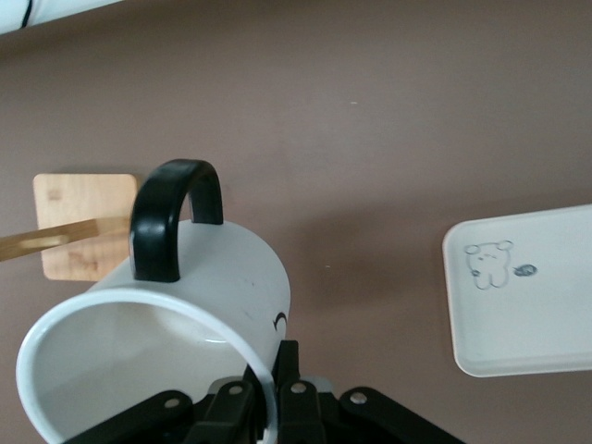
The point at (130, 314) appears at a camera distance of 175 mm.
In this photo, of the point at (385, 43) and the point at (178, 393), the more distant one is the point at (385, 43).
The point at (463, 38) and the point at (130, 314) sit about 472 mm from each other.
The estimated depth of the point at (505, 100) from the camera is 439 mm.
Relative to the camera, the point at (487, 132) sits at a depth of 447 mm.
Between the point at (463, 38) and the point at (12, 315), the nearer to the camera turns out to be the point at (463, 38).
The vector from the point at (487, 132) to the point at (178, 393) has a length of 466 mm.
